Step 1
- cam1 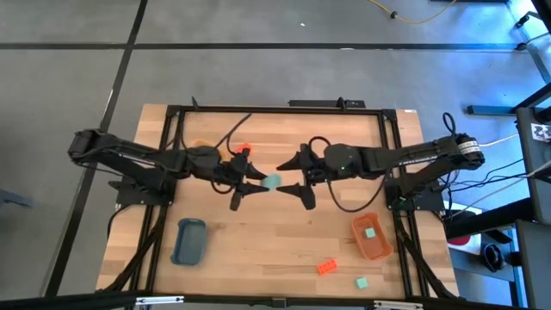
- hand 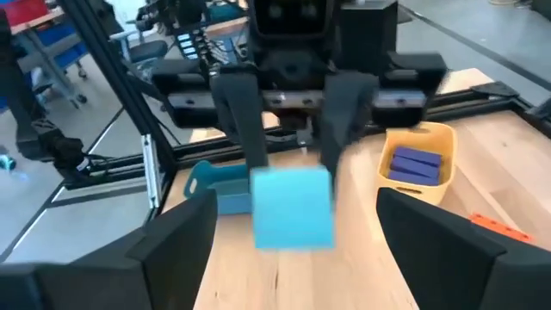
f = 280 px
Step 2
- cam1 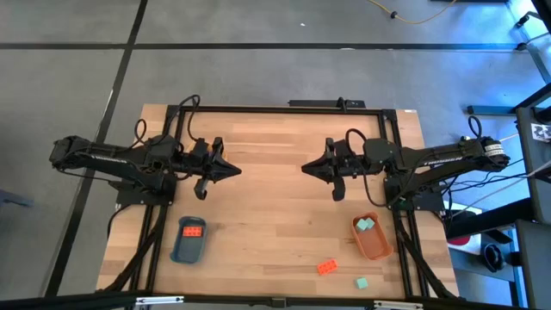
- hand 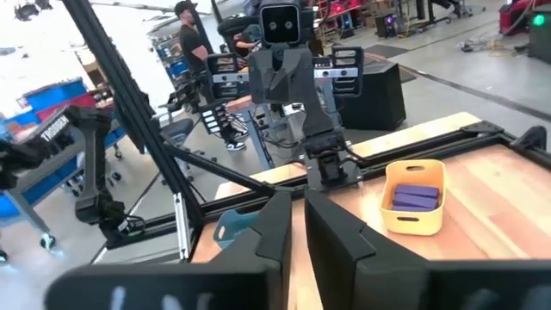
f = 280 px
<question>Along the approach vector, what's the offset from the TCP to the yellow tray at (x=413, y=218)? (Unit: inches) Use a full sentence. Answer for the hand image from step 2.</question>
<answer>Along the gripper's pointing direction, the yellow tray at (x=413, y=218) lies ahead of the fingertips by 11.1 in.</answer>
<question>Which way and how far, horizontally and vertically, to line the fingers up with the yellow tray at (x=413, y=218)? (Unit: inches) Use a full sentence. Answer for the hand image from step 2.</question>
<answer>For the TCP to aim directly at the yellow tray at (x=413, y=218), the required in-plane correction is 8.3 in to the right and 7.8 in down.</answer>
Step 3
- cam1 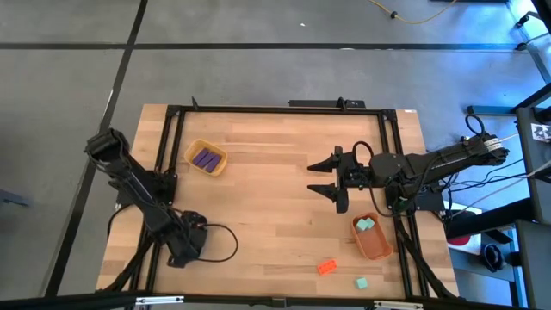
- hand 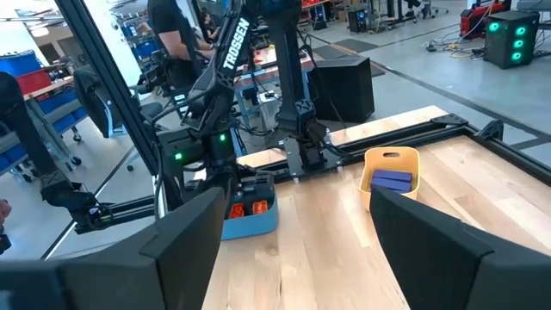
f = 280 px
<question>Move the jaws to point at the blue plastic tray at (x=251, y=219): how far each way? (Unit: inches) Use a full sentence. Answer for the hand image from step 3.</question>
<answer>The gripper is lined up with the blue plastic tray at (x=251, y=219) once it moves 2.2 in to the left and 9.6 in down.</answer>
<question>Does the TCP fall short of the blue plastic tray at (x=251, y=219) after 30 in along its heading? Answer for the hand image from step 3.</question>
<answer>No.</answer>
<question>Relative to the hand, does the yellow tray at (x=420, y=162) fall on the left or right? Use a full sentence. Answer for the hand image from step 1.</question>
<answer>With the gripper as reference, the yellow tray at (x=420, y=162) sits to the right.</answer>
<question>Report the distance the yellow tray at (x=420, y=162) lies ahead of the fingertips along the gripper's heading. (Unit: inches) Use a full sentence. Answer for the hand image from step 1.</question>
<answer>For the fingertips to be even with the yellow tray at (x=420, y=162), the arm must advance 13.2 in.</answer>
